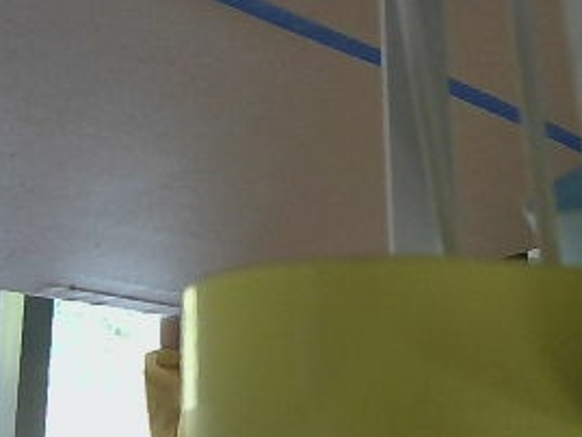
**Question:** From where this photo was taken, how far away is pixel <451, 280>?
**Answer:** roughly 87 millimetres

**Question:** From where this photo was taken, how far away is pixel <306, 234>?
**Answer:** roughly 556 millimetres

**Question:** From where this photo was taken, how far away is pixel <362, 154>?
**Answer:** roughly 445 millimetres

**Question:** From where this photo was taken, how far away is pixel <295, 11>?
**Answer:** roughly 327 millimetres

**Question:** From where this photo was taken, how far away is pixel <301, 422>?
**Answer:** roughly 91 millimetres

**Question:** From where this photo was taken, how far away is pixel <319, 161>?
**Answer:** roughly 450 millimetres

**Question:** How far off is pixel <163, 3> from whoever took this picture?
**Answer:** roughly 324 millimetres

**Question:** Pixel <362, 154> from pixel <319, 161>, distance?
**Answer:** roughly 20 millimetres

